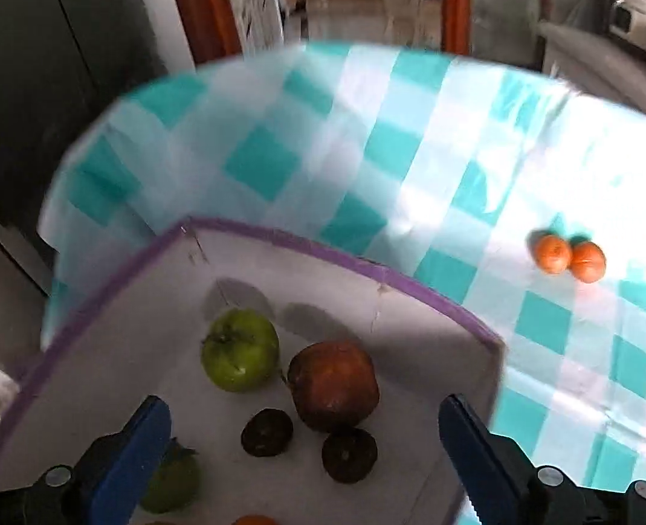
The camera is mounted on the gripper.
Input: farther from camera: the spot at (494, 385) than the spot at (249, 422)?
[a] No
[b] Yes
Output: a
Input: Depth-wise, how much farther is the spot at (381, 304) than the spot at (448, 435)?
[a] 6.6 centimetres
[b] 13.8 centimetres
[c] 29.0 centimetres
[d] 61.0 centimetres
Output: b
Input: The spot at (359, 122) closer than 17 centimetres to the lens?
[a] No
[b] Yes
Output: a
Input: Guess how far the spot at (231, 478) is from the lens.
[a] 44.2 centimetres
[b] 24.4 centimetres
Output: b
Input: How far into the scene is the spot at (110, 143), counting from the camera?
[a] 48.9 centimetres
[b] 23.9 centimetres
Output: b
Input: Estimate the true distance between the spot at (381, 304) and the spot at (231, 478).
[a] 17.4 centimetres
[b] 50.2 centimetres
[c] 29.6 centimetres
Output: a
